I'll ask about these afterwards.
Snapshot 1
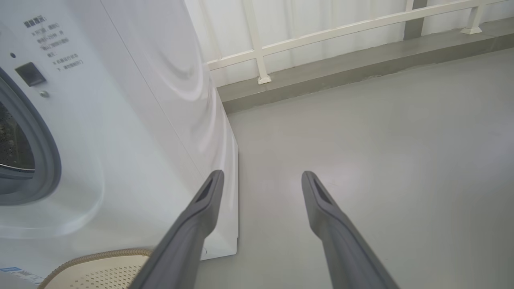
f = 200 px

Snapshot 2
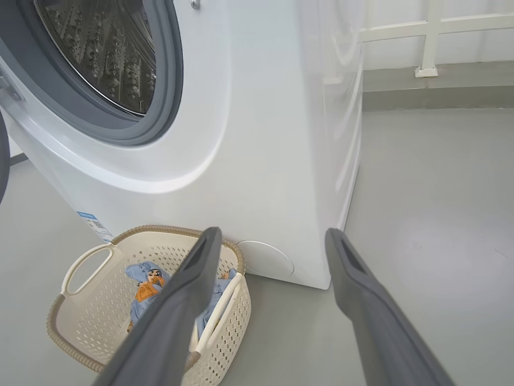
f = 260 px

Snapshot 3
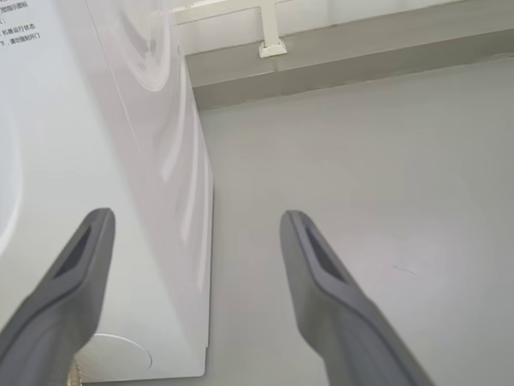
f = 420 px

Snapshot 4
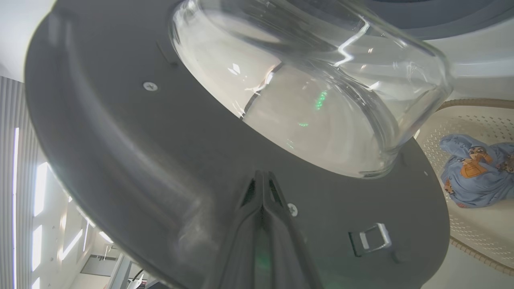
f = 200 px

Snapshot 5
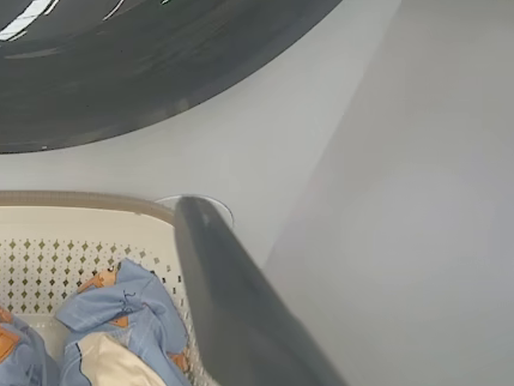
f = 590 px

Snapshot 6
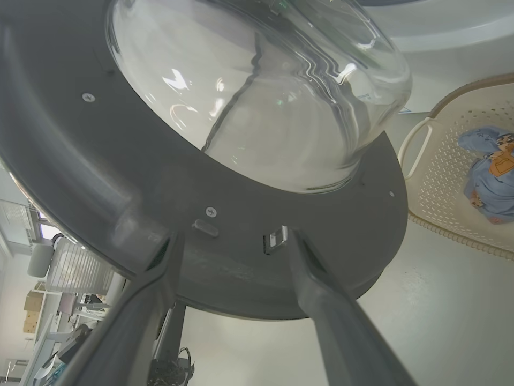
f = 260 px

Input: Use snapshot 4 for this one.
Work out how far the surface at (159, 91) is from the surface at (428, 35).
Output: It comes to 0.358 meters.
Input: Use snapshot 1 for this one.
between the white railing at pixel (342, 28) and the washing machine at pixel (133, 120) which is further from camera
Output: The white railing is further away.
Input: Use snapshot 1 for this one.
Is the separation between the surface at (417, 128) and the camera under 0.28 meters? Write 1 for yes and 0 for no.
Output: 0
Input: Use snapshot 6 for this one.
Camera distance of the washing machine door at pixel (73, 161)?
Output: Depth: 0.128 meters.
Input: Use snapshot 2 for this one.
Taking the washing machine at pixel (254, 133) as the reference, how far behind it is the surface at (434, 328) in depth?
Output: About 0.083 meters further away.
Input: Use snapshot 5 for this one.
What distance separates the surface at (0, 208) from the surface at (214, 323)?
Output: Best guess: 0.403 meters.
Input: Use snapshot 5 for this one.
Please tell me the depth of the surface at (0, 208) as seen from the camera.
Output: It's roughly 0.440 meters from the lens.
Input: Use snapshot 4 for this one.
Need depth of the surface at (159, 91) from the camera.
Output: Depth: 0.136 meters.
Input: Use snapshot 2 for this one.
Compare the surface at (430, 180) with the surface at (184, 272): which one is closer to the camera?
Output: Going with the surface at (184, 272).
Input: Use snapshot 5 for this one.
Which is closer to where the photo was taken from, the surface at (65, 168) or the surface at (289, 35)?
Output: The surface at (289, 35).
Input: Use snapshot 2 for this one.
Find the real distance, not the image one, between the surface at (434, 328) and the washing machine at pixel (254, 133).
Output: Somewhere around 0.393 meters.
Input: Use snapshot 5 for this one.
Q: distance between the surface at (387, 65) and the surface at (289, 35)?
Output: Estimated: 0.753 meters.
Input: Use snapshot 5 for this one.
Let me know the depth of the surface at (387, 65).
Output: Its depth is about 1.073 meters.
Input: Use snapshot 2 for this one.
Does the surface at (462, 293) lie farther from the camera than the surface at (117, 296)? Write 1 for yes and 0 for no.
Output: 0
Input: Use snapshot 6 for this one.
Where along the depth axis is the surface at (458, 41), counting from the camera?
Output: About 0.378 meters.
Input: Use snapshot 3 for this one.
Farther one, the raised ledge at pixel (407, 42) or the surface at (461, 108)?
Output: the raised ledge at pixel (407, 42)
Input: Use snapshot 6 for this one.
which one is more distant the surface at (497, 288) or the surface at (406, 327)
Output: The surface at (406, 327).
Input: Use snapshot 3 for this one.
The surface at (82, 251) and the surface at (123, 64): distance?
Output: Approximately 0.305 meters.
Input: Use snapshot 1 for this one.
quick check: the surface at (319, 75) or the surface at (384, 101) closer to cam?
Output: The nearer one is the surface at (384, 101).
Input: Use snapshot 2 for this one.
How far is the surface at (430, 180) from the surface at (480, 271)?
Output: Best guess: 0.270 meters.
